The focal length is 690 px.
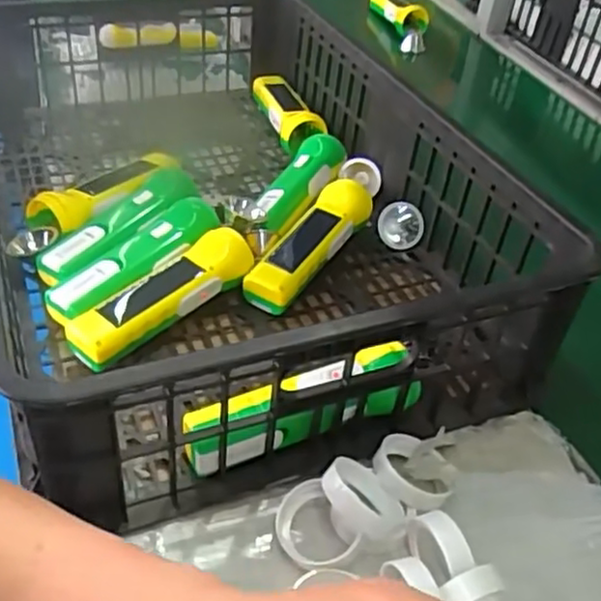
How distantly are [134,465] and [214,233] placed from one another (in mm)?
215

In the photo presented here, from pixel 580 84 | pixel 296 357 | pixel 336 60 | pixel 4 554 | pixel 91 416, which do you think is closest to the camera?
pixel 4 554

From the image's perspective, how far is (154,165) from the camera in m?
0.684

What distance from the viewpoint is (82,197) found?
0.612 meters

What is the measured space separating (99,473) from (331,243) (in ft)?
1.014

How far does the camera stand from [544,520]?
17.99 inches

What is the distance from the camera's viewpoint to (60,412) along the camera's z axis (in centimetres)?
34.4

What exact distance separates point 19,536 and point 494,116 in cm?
123.5

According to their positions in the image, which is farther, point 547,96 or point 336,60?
point 547,96

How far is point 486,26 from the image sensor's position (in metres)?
1.221

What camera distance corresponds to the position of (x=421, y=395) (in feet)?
1.661

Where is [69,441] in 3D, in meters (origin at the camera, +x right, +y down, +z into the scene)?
(-0.124, 0.076, 0.368)

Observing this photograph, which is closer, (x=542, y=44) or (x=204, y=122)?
(x=204, y=122)

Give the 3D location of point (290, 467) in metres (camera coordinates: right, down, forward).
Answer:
(-0.007, 0.112, 0.465)

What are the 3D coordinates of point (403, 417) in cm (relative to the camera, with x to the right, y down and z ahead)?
(7.3, 8.4, 49.6)

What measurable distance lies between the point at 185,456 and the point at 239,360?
12.4 cm

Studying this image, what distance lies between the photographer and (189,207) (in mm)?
615

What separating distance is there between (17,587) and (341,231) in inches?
17.18

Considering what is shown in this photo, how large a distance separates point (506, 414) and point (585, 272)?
13.1cm

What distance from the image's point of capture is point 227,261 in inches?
22.79

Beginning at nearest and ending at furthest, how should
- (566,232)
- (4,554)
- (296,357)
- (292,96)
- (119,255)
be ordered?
1. (4,554)
2. (296,357)
3. (566,232)
4. (119,255)
5. (292,96)

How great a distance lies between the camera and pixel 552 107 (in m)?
1.132
